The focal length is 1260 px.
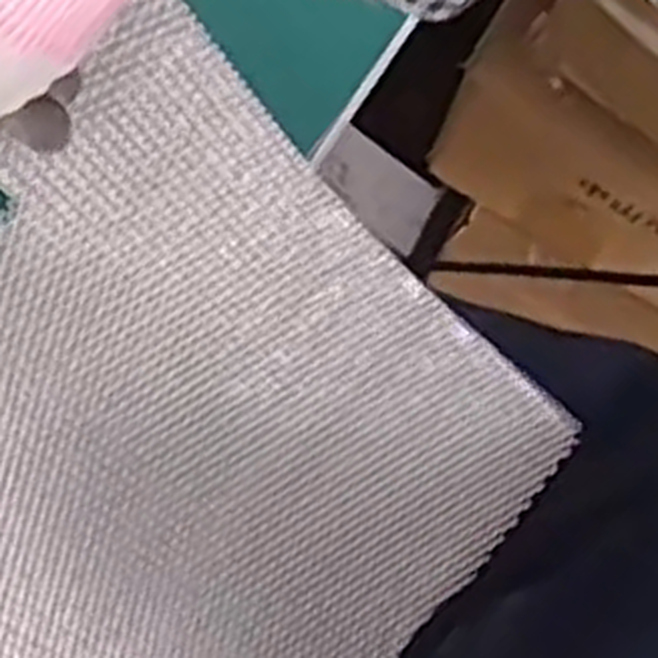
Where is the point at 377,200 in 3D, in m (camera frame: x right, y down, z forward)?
(0.043, -0.116, 1.147)

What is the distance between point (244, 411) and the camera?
513 mm

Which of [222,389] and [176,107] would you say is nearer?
[176,107]

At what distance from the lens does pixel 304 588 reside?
1.789 feet

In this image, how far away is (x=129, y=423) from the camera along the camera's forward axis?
1.566ft

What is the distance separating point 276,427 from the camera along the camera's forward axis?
20.63 inches

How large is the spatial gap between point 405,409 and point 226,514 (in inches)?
3.69

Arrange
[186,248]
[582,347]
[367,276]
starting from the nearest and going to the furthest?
[186,248]
[367,276]
[582,347]

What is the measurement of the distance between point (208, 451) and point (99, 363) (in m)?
0.070

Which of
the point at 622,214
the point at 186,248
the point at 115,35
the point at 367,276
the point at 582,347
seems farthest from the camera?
the point at 622,214

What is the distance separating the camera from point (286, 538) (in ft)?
1.760

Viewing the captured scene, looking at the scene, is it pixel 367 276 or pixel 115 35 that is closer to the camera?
pixel 115 35

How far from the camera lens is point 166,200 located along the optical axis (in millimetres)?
448

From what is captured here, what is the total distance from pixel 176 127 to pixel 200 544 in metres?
0.175

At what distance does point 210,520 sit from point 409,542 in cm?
10.2

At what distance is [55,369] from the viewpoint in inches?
17.53

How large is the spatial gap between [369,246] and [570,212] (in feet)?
1.411

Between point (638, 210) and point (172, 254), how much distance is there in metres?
0.482

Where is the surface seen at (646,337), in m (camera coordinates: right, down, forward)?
(0.246, 0.006, 1.000)

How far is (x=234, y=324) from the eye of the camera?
0.496 m

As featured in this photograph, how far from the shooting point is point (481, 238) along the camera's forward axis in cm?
100.3

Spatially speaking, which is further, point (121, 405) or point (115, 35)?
point (121, 405)

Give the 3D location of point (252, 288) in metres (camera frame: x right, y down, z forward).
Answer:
(-0.030, -0.016, 0.495)
